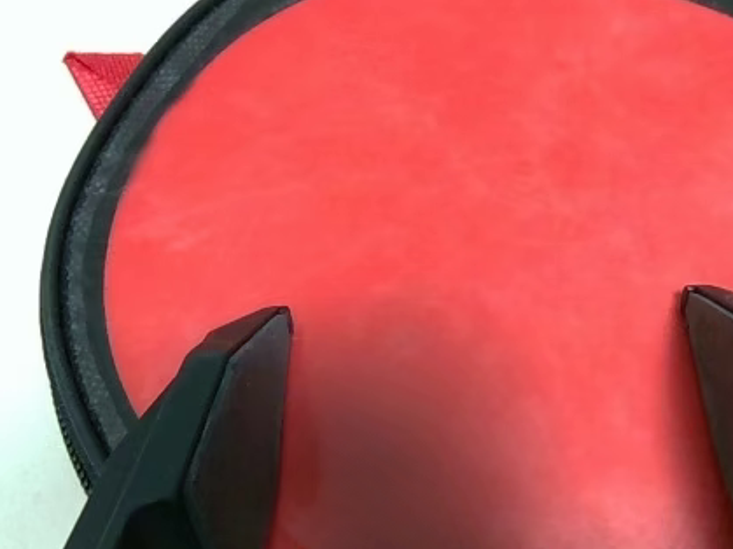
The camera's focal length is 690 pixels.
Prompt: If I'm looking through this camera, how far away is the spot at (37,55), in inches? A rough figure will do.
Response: 6

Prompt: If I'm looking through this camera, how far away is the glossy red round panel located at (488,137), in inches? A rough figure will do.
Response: 5

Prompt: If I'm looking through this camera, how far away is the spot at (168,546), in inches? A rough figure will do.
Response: 3

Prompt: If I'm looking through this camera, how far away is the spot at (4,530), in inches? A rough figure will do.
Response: 4

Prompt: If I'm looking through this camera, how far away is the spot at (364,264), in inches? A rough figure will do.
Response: 5

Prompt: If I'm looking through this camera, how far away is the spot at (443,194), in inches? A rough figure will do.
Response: 5

